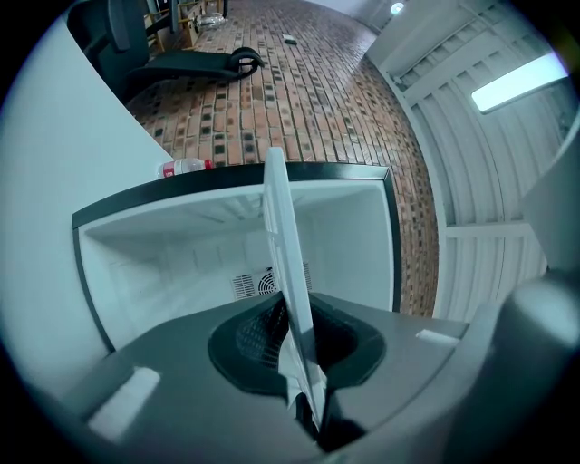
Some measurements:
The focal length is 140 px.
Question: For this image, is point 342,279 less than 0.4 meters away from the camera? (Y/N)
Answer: Y

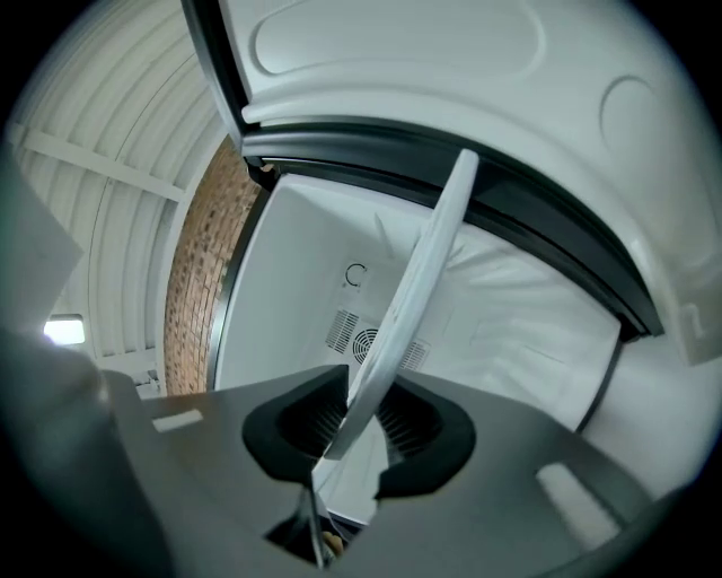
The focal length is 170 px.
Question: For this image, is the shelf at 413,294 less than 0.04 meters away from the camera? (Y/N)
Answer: N

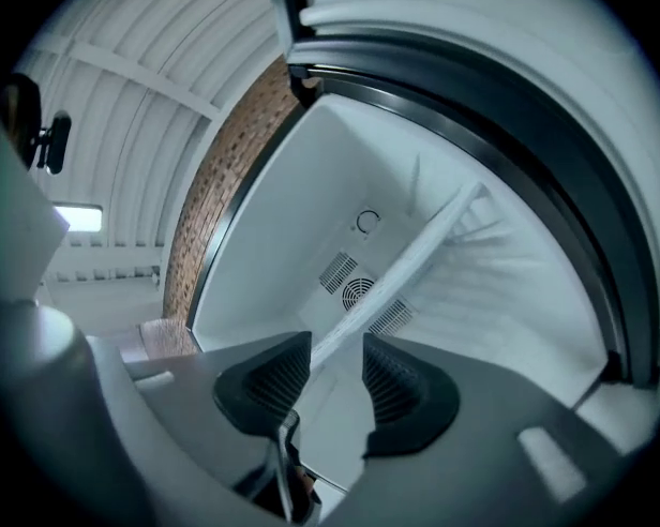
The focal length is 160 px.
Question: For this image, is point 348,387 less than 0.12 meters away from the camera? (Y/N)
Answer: N

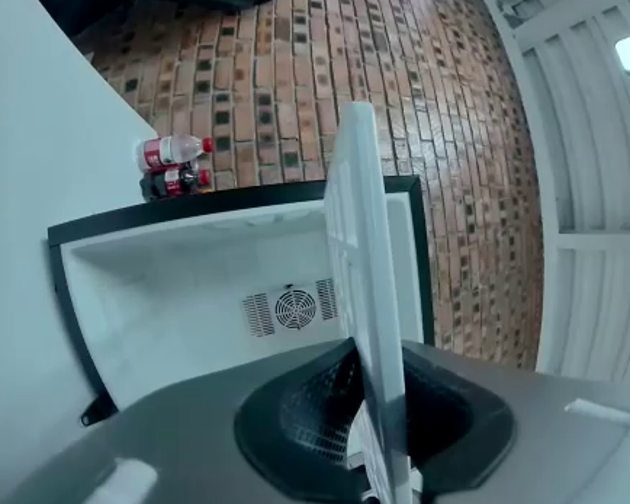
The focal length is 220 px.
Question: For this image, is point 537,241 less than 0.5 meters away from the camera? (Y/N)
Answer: N

